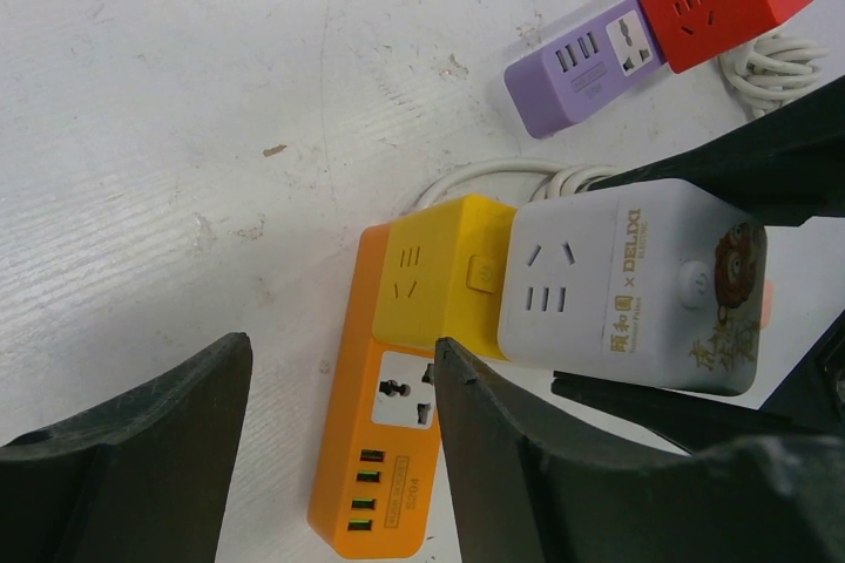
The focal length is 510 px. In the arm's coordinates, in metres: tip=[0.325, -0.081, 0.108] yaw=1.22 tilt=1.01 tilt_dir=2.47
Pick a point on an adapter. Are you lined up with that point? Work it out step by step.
Adapter: at (636, 258)
Where the gripper would land if lowered vertically: (255, 331)
Gap right in the image ≈ 0.064 m
Gap up in the image ≈ 0.025 m
Image right, in the arm's axes = (cos(yaw), sin(yaw)) = (cos(1.22), sin(1.22)) = (0.344, 0.939)
Image up, in the arm's axes = (-sin(yaw), cos(yaw)) = (-0.939, 0.344)
Move = gap right × image right + gap up × image up = 0.064 × (0.344, 0.939) + 0.025 × (-0.939, 0.344) = (-0.001, 0.069) m
Goal = tip + move = (0.325, -0.081) + (-0.001, 0.069) = (0.324, -0.012) m
Distance to move = √((-0.001)² + 0.069²) = 0.069 m
Lined up (within 0.02 m)? 0.069 ≥ 0.02, so no
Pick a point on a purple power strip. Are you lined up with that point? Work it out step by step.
Purple power strip: at (597, 61)
Where the gripper would land if lowered vertically: (255, 331)
Gap right in the image ≈ 0.199 m
Gap up in the image ≈ 0.161 m
Image right, in the arm's axes = (cos(yaw), sin(yaw)) = (cos(1.22), sin(1.22)) = (0.344, 0.939)
Image up, in the arm's axes = (-sin(yaw), cos(yaw)) = (-0.939, 0.344)
Move = gap right × image right + gap up × image up = 0.199 × (0.344, 0.939) + 0.161 × (-0.939, 0.344) = (-0.083, 0.242) m
Goal = tip + move = (0.325, -0.081) + (-0.083, 0.242) = (0.242, 0.161) m
Distance to move = √((-0.083)² + 0.242²) = 0.256 m
Lined up (within 0.02 m)? 0.256 ≥ 0.02, so no
